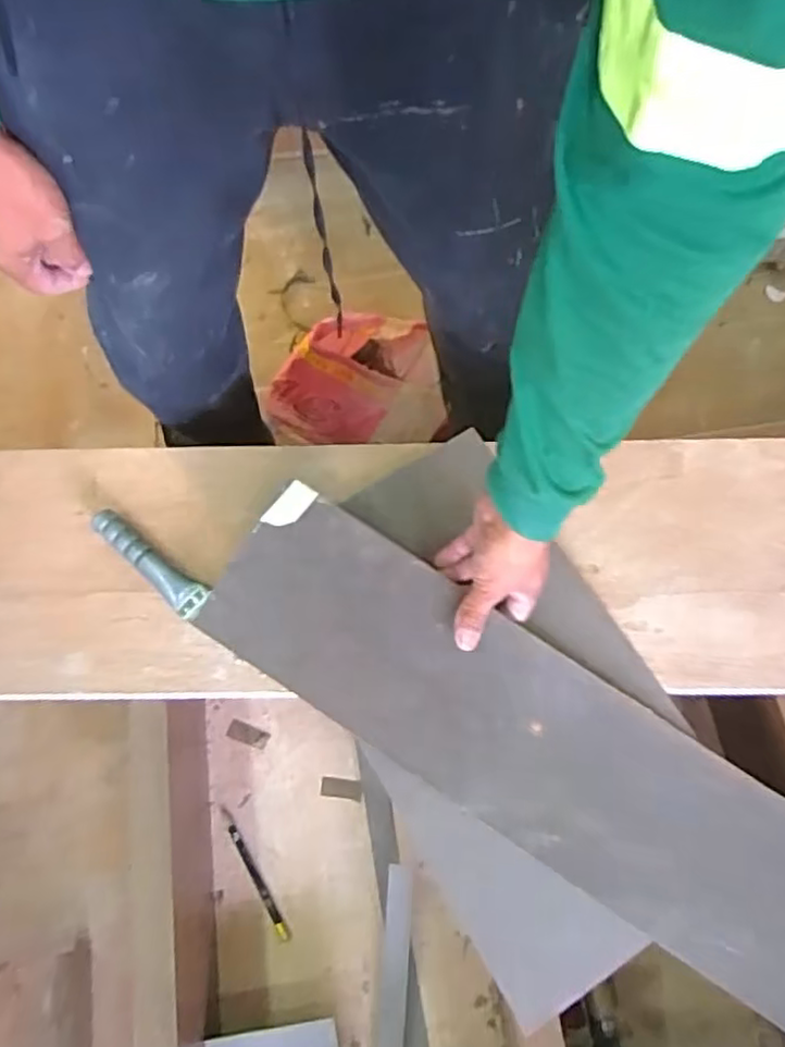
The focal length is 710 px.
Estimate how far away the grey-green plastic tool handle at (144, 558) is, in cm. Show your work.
Edges: (92, 518), (202, 608)
Actual size parallel to the image plane ≈ 13.7 cm
Size in the image = √((202 - 92)² + (608 - 518)²) = 142 px
Distance = focal length × actual size / size in the image = 710 × 13.7 / 142 = 68.5 cm
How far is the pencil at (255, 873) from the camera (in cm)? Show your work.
Edges: (221, 806), (288, 940)
Actual size parallel to the image plane ≈ 15.7 cm
Size in the image = √((288 - 221)² + (940 - 806)²) = 150 px
Distance = focal length × actual size / size in the image = 710 × 15.7 / 150 = 74.3 cm
